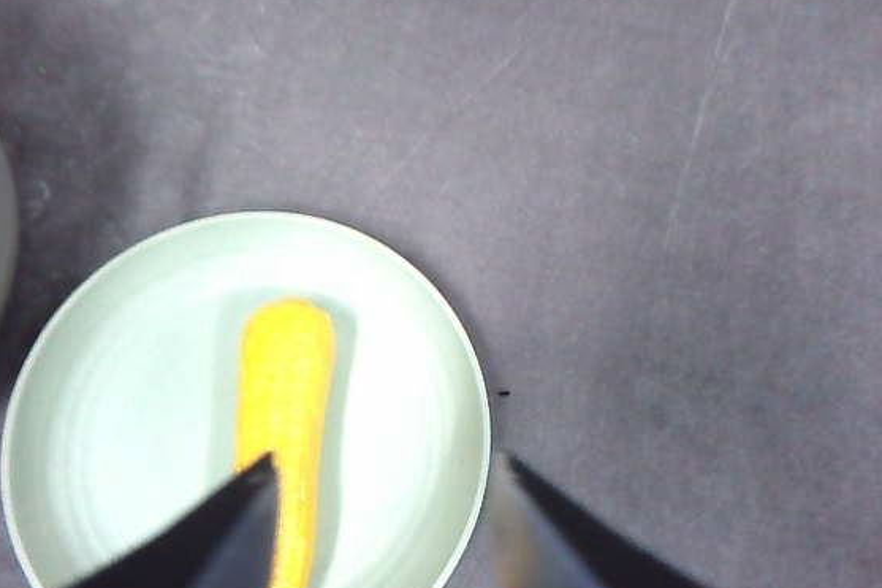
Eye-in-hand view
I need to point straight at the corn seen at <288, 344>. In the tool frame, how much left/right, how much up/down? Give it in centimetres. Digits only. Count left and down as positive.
[4.0, 3.9]
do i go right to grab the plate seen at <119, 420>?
No
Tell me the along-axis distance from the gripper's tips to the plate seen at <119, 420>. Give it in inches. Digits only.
6.6
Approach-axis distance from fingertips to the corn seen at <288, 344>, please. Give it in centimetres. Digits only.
15.6
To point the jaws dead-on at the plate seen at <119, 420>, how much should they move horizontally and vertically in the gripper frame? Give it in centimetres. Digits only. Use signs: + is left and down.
[11.9, 8.0]
